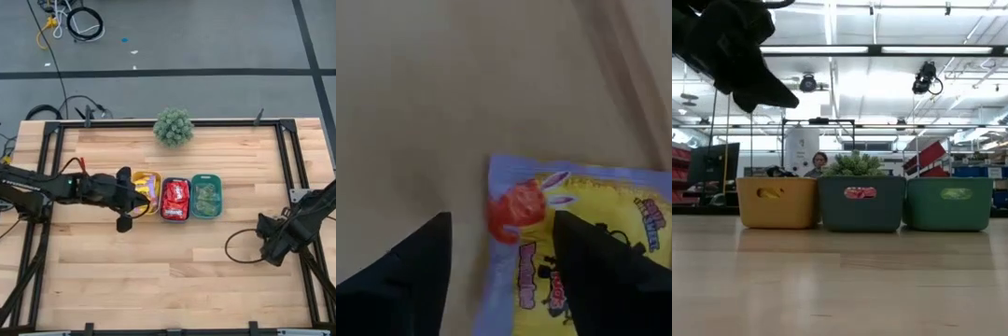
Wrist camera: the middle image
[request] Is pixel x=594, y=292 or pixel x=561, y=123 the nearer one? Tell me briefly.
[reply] Pixel x=594, y=292 sits closer.
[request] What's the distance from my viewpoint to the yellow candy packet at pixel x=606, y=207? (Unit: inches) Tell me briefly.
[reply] I'd estimate 4.5 in.
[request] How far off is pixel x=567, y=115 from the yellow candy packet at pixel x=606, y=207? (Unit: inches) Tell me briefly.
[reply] Close to 1.4 in.
